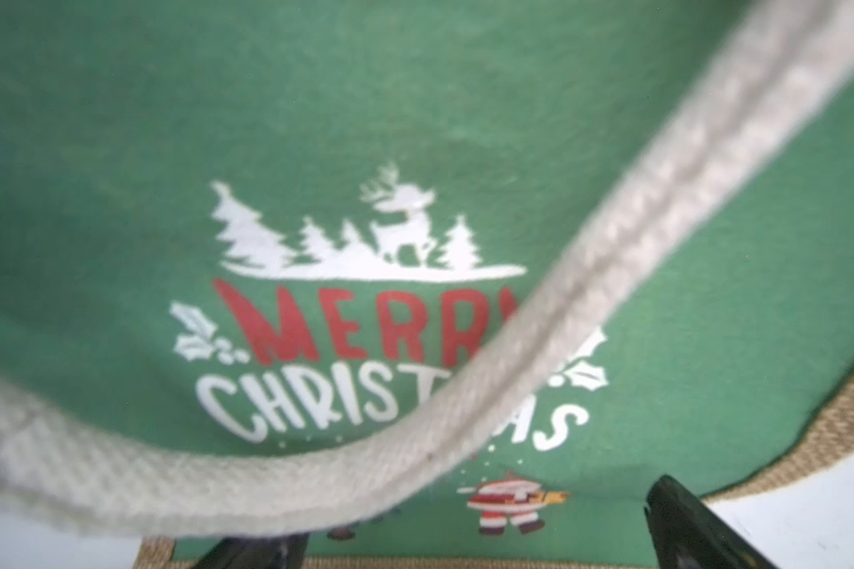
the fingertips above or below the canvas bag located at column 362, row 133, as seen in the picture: below
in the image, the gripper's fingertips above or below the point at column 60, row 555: above
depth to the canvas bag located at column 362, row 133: 5.0 centimeters
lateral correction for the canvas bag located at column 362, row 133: left
